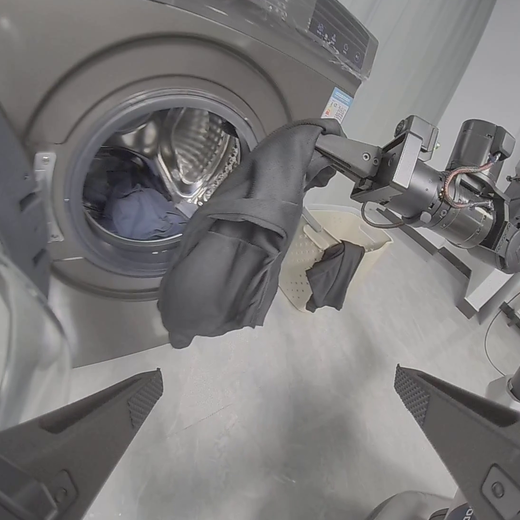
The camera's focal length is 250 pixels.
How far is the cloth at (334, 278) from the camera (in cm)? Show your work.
Real size ≈ 13.6 cm
Edge pixels: (310, 268), (349, 284)
Size in the image = √((349 - 310)² + (284 - 268)²) = 42 px
Depth = focal length · real size / size in the image = 250 · 13.6 / 42 = 81.0 cm
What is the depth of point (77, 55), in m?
0.17
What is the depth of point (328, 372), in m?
0.77
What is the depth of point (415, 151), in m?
0.18
